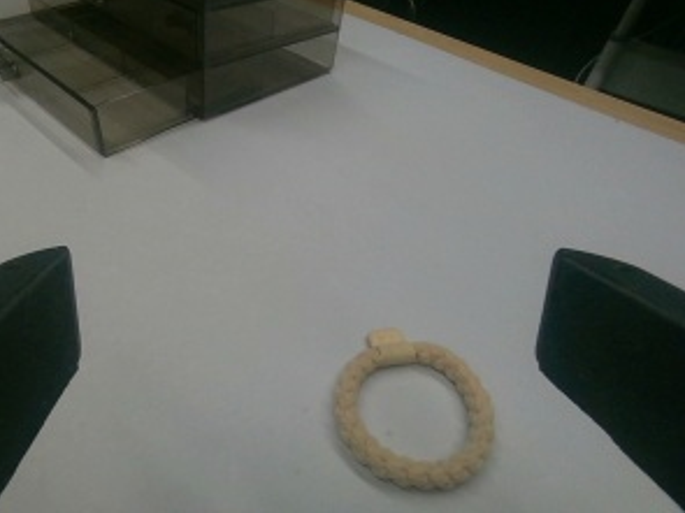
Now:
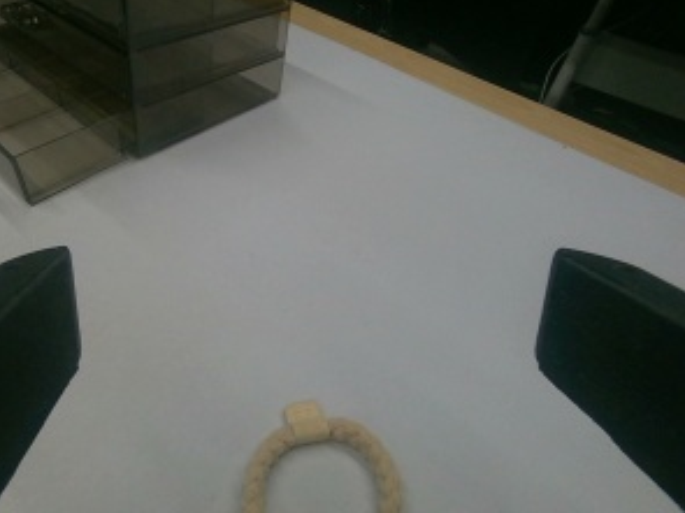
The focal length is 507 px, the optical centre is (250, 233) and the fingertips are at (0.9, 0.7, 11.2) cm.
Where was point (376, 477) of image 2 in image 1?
[464, 396]
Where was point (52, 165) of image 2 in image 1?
[122, 123]
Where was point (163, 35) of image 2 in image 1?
out of view
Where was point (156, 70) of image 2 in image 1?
[223, 35]
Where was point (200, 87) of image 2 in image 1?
[264, 52]
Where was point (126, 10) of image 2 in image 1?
out of view
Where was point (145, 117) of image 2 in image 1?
[211, 78]
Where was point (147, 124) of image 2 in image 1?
[212, 86]
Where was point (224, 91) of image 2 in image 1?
[280, 63]
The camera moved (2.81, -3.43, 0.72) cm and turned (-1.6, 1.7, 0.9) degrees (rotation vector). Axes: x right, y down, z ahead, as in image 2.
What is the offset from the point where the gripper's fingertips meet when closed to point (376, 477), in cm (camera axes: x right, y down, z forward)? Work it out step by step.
Same point in image 1: (464, 396)
Lens distortion: small
With the camera's turn undone = (464, 396) rotated by (1.6, -1.7, -0.9) degrees = (447, 375)
Disparity in y = 375 - 477 = -102 px
Pixels from centre = 375 - 233 = 142 px
Depth = (focal length * move down - pixels from centre * move ahead) / disparity = (507 * (-3.43) - 142 * 0.72) / (-102) = (-1739.01 - 102.24) / (-102) = -1841.25 / (-102) = 18.1 cm
Right of the camera = (x - centre x) * depth / focal length = (376 - 250) * 18.1 / 507 = 4.5 cm
Down from the camera = (y - centre y) * depth / focal length = (477 - 233) * 18.1 / 507 = 8.7 cm
Offset = (right, down, depth) - fingertips = (4.5, 8.7, 18.1) - (0.9, 0.7, 11.2) = (3.6, 8.0, 6.9) cm
Between the fingers? no
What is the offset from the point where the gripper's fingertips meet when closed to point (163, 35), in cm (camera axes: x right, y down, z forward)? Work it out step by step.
Same point in image 1: out of view, so can't triangulate
Depth ≈ 27.8 cm
Right of the camera = (x - centre x) * depth / focal length = (163 - 250) * 27.8 / 507 = -4.8 cm
Down from the camera = (y - centre y) * depth / focal length = (35 - 233) * 27.8 / 507 = -10.9 cm
Offset = (right, down, depth) - fingertips = (-4.8, -10.9, 27.8) - (0.9, 0.7, 11.2) = (-5.7, -11.6, 16.6) cm
Between the fingers? no
